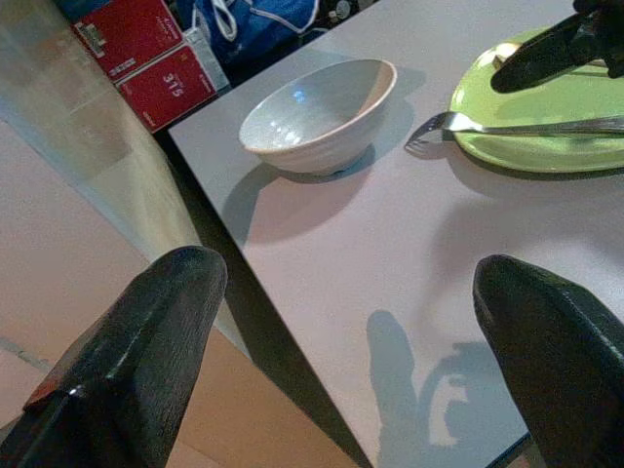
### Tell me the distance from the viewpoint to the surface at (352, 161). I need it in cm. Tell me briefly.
Somewhere near 36.9 cm.

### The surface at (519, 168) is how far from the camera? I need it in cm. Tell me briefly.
Maybe 28.3 cm.

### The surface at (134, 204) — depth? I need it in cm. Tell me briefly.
28.9 cm or so.

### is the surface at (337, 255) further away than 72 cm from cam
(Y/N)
N.

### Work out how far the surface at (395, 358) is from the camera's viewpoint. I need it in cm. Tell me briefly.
It's roughly 23.0 cm from the lens.

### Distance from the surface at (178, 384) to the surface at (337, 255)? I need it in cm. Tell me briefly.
I get 23.6 cm.

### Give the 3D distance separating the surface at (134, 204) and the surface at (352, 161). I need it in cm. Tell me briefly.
Straight line: 19.1 cm.

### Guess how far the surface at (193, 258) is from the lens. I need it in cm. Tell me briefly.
Somewhere near 8.7 cm.

